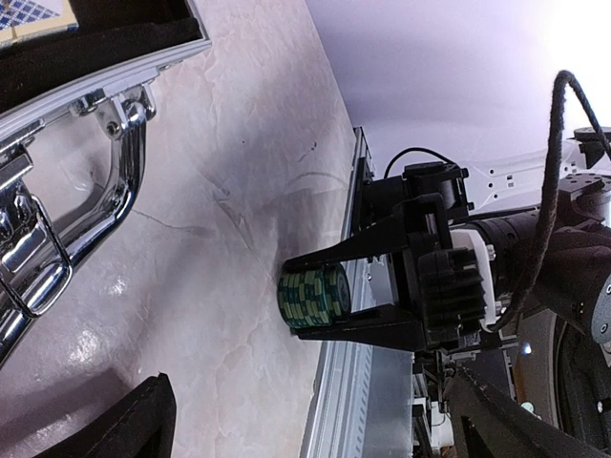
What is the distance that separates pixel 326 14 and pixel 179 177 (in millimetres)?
517

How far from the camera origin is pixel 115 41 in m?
0.07

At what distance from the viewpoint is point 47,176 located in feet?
0.26

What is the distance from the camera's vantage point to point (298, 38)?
0.36m

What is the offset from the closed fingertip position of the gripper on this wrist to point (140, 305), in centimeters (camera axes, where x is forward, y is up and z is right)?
(1.5, 2.3, -6.1)

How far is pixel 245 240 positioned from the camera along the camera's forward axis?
0.606 ft

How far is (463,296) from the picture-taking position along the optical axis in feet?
0.36

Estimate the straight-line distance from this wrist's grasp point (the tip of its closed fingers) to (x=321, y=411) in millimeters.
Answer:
164

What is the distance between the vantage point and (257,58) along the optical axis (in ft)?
0.80

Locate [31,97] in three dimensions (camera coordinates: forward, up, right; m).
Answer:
(0.050, 0.028, -0.058)

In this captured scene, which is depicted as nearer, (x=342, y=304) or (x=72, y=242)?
(x=72, y=242)

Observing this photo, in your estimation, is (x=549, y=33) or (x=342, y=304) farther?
(x=549, y=33)

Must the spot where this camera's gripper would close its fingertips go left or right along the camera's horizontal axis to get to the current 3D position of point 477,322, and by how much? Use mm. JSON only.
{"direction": "right", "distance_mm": 65}

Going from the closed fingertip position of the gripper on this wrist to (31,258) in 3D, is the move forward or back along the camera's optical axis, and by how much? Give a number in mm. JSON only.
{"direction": "back", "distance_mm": 34}

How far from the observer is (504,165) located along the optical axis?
1.317 ft

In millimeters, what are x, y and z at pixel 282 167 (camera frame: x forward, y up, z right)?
(249, 46, -18)

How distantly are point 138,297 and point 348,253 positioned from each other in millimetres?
124

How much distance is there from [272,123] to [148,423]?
21.8 cm

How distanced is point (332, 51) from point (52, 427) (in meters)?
0.63

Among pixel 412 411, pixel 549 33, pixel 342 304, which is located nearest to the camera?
pixel 342 304

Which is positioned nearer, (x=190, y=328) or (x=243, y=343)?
(x=190, y=328)

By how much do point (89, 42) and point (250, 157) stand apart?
148mm

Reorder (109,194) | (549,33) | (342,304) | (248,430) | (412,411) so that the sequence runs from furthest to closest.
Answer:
1. (412,411)
2. (549,33)
3. (342,304)
4. (248,430)
5. (109,194)

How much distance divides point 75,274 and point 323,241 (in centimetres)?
23.7

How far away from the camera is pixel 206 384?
0.13 meters

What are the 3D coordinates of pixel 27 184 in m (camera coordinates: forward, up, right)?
(0.073, 0.013, -0.080)

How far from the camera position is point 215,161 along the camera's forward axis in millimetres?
170
